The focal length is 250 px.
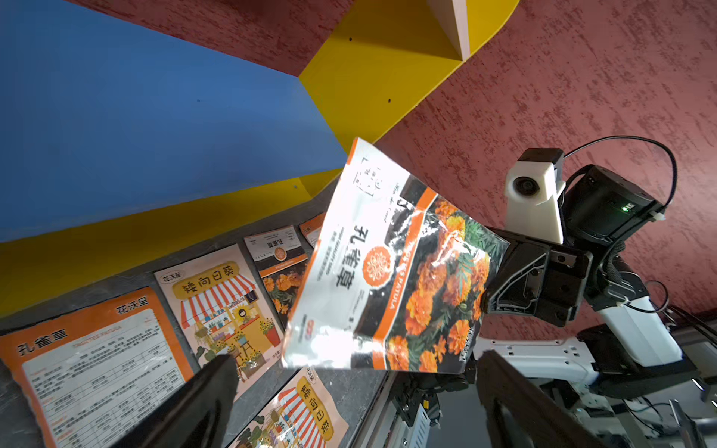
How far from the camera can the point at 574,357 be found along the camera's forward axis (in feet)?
1.324

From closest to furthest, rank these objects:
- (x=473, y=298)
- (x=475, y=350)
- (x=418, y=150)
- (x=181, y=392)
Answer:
(x=181, y=392) → (x=473, y=298) → (x=475, y=350) → (x=418, y=150)

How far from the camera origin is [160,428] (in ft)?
0.205

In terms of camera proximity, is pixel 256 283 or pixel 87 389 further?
pixel 256 283

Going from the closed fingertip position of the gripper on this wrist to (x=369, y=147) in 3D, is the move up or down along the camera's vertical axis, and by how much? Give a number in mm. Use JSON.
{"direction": "up", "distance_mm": 87}

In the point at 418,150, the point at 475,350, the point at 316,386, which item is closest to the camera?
the point at 316,386

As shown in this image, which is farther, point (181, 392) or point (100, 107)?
point (100, 107)

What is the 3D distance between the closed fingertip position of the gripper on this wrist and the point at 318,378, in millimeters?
360

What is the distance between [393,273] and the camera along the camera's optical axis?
5.93 inches

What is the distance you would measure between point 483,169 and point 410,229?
2.152ft

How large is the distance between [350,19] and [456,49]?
20.1cm

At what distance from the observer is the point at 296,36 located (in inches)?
24.62

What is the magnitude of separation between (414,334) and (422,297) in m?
0.024

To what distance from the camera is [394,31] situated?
1.406 ft

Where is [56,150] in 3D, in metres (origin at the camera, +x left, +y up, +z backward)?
(0.203, 0.046, -0.171)

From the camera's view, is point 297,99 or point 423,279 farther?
point 297,99

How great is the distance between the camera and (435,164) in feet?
2.503

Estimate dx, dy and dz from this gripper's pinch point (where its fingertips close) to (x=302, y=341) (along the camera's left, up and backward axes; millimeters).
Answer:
(26, -3, -27)

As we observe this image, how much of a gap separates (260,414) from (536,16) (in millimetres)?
917

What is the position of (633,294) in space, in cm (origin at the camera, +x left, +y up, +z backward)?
(-32.2, -7.9, -29.2)

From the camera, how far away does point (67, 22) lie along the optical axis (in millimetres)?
216

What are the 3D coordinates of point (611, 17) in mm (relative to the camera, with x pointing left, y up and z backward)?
(-549, 412, -540)

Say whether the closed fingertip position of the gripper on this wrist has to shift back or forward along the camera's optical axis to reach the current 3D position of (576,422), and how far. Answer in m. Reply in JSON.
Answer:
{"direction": "back", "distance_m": 0.034}

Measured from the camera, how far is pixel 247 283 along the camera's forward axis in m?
0.382

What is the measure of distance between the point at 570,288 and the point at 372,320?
8.06 inches

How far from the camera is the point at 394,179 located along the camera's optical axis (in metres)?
0.143

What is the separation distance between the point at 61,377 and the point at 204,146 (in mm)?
226
